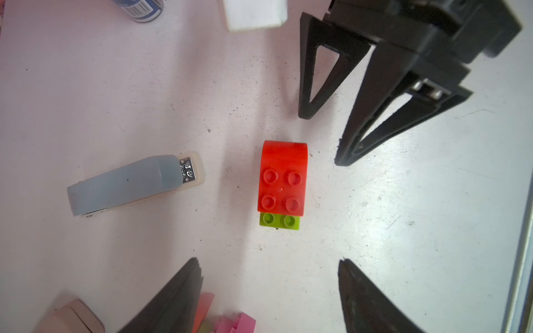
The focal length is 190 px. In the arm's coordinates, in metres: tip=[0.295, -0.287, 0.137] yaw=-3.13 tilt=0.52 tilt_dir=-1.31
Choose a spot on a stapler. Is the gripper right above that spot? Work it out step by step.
Stapler: pixel (136, 184)
Spot straight below the gripper: (282, 213)
Error right in the picture ≈ -0.136 m
Error up in the picture ≈ 0.037 m
Picture right, in the arm's axes = (cos(yaw), sin(yaw)) = (cos(-3.13), sin(-3.13)) = (-1.000, -0.012)
Picture up, in the arm's axes = (-sin(yaw), cos(yaw)) = (0.012, -1.000)
Move = error right * picture right + error up * picture up = -0.136 * (-1.000, -0.012) + 0.037 * (0.012, -1.000) = (0.136, -0.035) m
New position = tip + move = (0.295, -0.287) + (0.136, -0.035) = (0.431, -0.322) m
Length of the move = sqrt(0.136^2 + (-0.035)^2) = 0.140 m
Lined up (within 0.02 m)? 0.140 >= 0.02, so no
